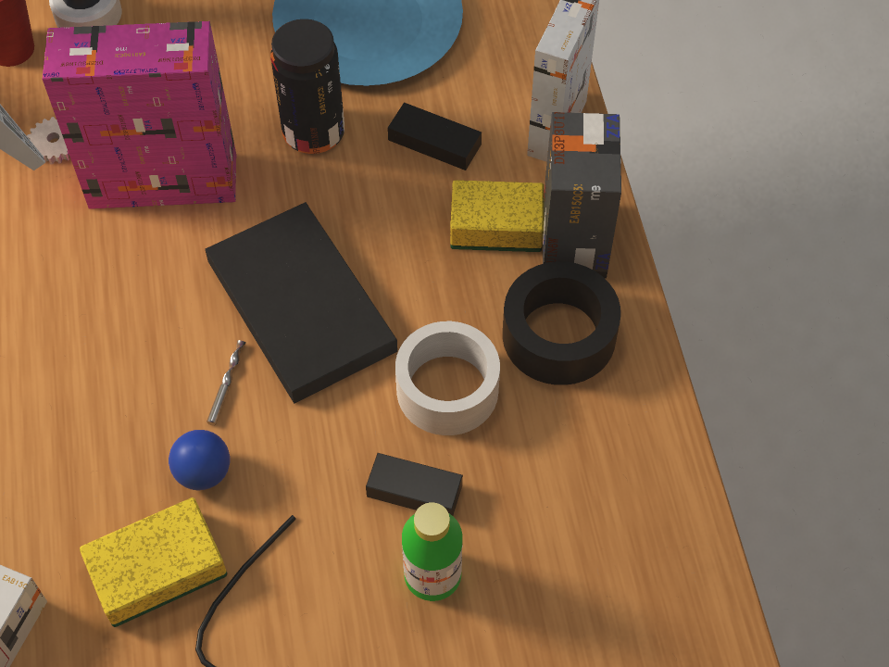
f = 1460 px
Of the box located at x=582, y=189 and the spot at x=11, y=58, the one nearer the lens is the box located at x=582, y=189.
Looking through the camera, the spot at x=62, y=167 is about 1.58 m away.
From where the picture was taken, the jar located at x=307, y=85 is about 1.48 m away.
